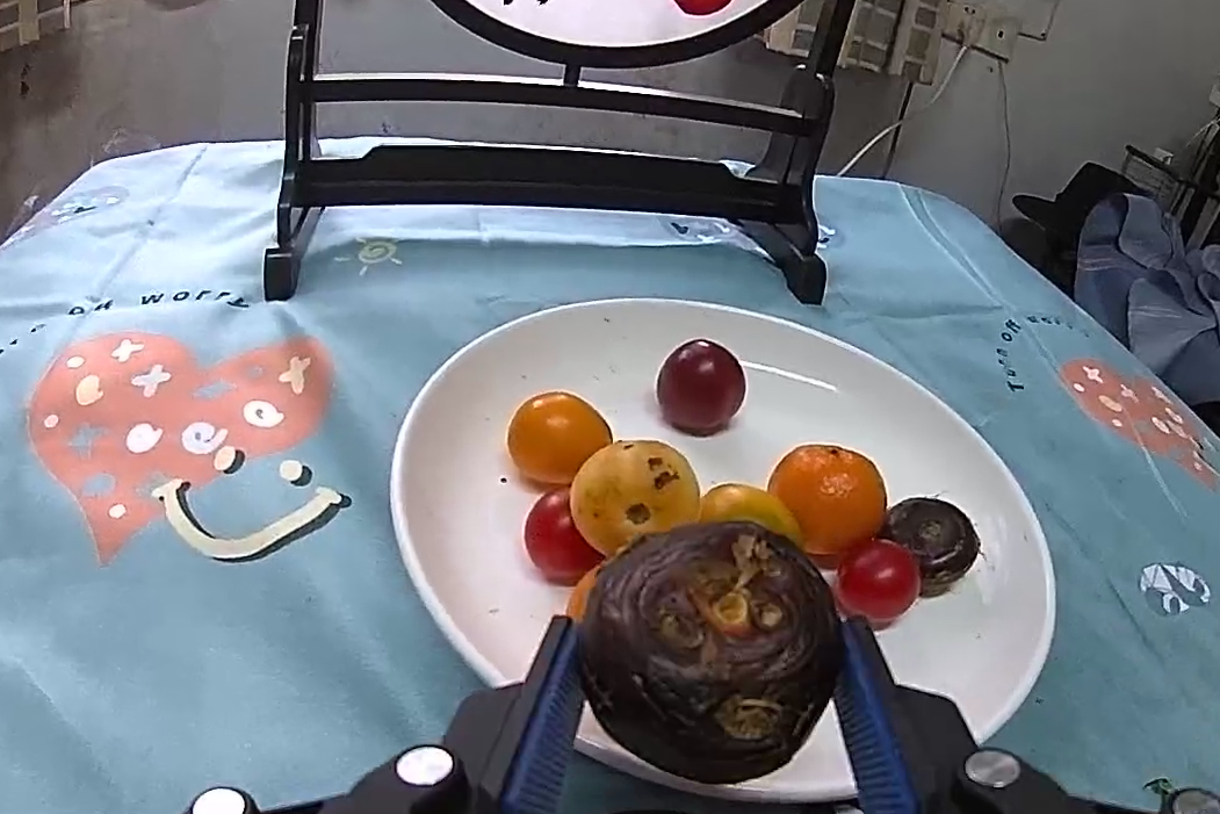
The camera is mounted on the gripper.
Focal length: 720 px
Query: Which one is less deep in the scene, the yellow tomato seen at [748, 496] or the dark brown fruit seen at [708, 638]?
Result: dark brown fruit
Query: Jaw opening for the dark brown fruit seen at [708, 638], in inches?
Result: 1.6
Query: What's the 3D distance the white plate seen at [973, 643] to the yellow tomato seen at [748, 496], in inches?
Result: 4.1
